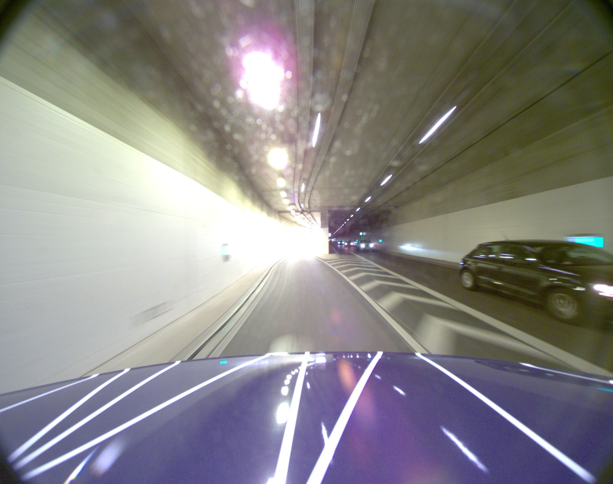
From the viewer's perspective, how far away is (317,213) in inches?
964

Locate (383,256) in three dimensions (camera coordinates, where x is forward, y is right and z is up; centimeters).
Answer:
(2401, 844, -131)

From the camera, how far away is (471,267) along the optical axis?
5.93 metres

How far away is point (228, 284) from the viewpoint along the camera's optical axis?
7.77 metres

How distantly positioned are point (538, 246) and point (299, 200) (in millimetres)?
14154

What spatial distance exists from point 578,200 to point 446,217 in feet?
24.2

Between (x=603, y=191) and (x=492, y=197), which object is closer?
(x=603, y=191)

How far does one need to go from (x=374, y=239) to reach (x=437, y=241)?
20729 mm

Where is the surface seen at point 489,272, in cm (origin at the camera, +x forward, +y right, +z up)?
(510, 432, -65)

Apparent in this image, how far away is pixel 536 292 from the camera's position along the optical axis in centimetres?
424

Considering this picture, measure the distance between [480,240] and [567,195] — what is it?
410 centimetres

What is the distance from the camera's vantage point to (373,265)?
50.4ft

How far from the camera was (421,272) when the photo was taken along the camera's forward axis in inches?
466

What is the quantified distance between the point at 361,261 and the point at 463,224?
806 centimetres

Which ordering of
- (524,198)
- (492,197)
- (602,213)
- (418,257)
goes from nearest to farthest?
1. (602,213)
2. (524,198)
3. (492,197)
4. (418,257)

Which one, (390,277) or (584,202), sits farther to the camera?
(390,277)

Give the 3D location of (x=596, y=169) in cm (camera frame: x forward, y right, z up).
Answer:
(600, 805, 210)

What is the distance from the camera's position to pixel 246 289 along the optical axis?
783 centimetres

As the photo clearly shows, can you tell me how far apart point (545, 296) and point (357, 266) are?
11085 millimetres

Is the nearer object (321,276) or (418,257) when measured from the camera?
(321,276)

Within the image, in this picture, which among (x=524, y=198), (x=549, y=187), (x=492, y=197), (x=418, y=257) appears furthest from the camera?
(x=418, y=257)

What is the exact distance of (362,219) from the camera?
33.5 meters

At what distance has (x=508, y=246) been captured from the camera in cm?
895
